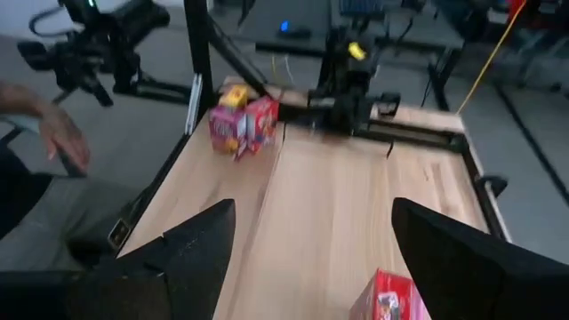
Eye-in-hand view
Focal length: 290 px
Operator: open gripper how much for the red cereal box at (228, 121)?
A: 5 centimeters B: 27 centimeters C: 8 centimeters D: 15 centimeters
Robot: C
